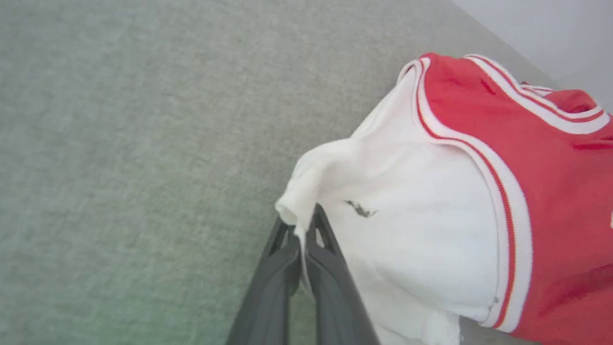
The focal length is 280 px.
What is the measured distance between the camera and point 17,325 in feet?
0.248

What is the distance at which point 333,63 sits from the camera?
14.9 centimetres

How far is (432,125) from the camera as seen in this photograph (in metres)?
0.159

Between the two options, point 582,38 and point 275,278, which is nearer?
point 275,278

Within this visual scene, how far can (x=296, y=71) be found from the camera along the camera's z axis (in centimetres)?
13.7

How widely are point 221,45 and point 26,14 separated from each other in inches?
2.73

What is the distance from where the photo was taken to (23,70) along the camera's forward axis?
3.62 inches

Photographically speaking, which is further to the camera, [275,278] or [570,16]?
[570,16]

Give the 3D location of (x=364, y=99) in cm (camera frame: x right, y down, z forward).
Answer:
(3.0, -3.8, 14.9)

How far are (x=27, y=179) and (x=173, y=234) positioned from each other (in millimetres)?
46

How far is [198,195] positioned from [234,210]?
1.4 cm

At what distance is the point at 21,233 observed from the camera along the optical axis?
0.081 metres

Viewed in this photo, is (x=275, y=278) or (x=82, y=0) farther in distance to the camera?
(x=82, y=0)

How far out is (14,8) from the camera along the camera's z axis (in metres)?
0.096

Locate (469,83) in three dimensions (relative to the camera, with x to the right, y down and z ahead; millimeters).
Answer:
(106, -59, 182)

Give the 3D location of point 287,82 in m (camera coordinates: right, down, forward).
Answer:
(-0.009, -0.042, 0.133)

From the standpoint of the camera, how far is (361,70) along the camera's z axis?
6.14 inches

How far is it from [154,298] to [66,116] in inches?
2.63

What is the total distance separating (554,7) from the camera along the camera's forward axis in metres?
0.390

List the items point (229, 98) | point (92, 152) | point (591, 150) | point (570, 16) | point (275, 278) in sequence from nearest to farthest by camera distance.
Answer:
point (275, 278)
point (92, 152)
point (229, 98)
point (591, 150)
point (570, 16)

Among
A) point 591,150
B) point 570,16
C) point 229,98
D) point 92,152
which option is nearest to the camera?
point 92,152

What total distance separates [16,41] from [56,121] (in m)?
0.034

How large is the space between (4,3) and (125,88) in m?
0.054
